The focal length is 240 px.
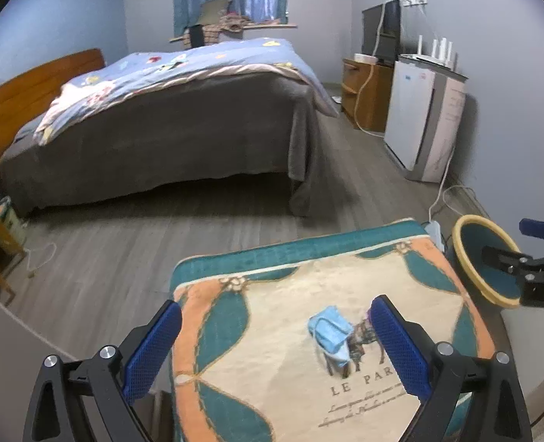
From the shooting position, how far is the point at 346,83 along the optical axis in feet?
5.207

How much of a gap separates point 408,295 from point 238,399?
0.316 meters

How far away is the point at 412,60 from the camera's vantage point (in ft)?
2.576

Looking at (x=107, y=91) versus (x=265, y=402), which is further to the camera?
(x=107, y=91)

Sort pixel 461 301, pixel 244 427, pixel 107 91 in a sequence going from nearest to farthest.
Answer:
1. pixel 244 427
2. pixel 461 301
3. pixel 107 91

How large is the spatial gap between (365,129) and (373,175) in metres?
0.648

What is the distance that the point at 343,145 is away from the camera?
1314 millimetres

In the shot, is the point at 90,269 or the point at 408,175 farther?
the point at 408,175

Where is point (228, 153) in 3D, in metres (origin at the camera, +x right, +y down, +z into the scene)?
(-0.144, -0.227, 0.763)

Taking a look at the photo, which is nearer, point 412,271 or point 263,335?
point 263,335

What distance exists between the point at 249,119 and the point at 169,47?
2.915 metres

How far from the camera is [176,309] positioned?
10.1cm

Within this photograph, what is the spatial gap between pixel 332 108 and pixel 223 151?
0.402m

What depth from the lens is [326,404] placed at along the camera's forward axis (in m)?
0.236

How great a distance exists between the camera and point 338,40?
2339mm

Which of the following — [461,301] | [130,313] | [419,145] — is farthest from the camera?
[419,145]

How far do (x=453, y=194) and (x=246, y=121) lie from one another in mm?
1046

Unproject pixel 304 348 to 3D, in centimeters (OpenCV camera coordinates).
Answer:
(4.6, 18.1, 30.1)

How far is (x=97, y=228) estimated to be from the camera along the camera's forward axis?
856 millimetres

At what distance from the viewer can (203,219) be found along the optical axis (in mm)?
864

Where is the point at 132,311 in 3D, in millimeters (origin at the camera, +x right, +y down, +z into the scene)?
(-416, 262, 579)

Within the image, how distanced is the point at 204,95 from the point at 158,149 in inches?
10.05

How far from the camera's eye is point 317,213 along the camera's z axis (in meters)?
0.869
